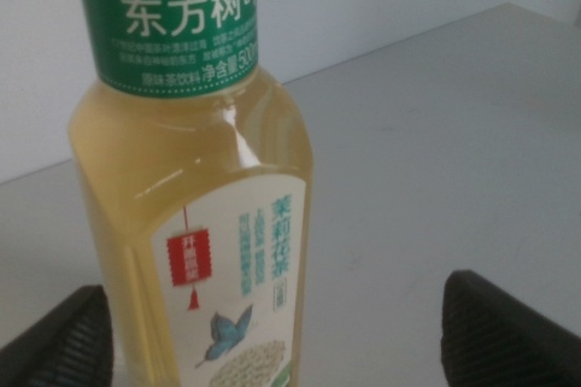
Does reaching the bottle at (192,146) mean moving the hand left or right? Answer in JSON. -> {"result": "left"}
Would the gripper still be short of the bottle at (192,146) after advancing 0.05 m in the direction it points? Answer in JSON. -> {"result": false}
